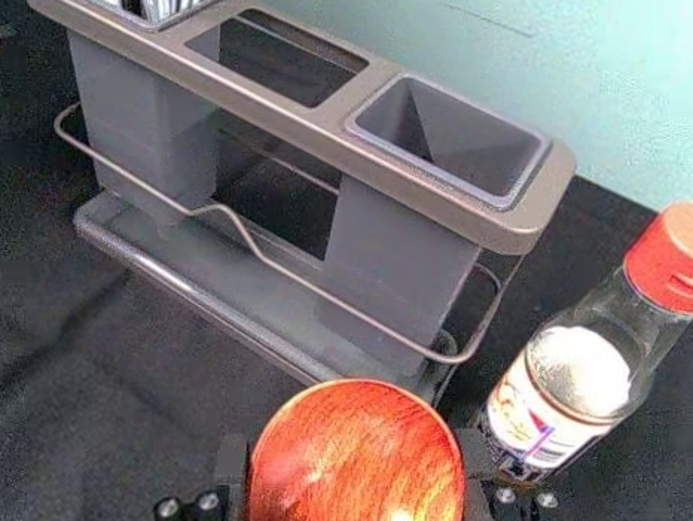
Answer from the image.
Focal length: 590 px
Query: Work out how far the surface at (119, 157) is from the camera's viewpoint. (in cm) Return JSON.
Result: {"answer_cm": 29.1}
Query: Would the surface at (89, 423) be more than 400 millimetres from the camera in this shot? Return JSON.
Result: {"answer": false}
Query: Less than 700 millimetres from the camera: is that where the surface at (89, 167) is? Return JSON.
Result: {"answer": true}
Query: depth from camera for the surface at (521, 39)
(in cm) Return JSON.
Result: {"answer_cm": 71.4}
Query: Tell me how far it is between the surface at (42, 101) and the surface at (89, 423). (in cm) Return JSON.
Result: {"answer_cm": 25.6}
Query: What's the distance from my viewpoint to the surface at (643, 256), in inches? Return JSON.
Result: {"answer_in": 7.7}
